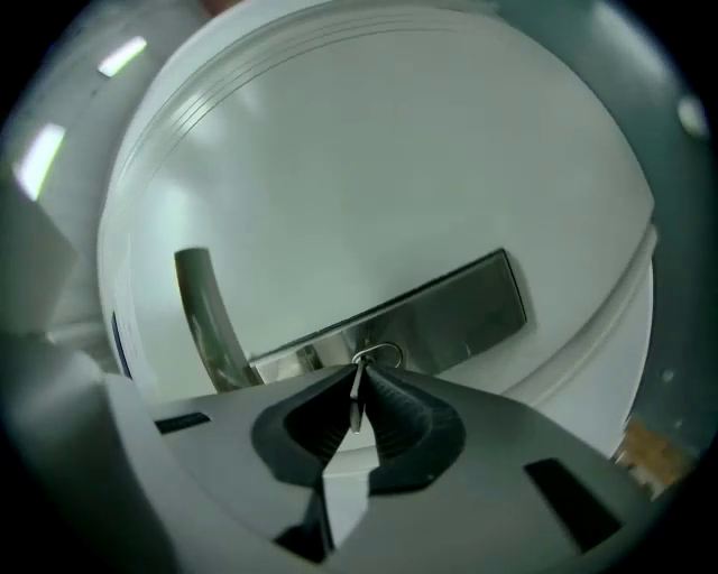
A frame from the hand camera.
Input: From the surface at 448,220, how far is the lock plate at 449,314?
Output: I get 7.9 cm.
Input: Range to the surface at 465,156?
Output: The surface at 465,156 sits about 13.3 cm away.
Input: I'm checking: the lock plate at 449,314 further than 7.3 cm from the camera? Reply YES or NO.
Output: YES
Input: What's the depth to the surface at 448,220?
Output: Estimated at 13.1 cm.
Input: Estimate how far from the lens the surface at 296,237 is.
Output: The depth is 13.6 cm.
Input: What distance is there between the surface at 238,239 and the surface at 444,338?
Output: roughly 20.4 cm
